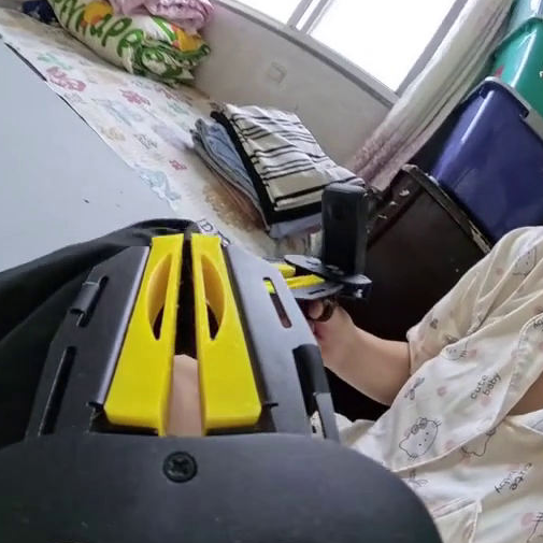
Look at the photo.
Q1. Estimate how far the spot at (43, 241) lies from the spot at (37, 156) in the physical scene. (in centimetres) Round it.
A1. around 23 centimetres

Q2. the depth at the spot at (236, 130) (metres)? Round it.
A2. around 0.85 metres

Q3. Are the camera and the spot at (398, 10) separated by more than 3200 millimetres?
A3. no

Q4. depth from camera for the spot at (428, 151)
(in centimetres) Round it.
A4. around 119 centimetres

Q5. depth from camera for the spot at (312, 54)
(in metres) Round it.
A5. around 1.46 metres

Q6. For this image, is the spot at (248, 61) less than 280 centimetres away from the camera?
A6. yes

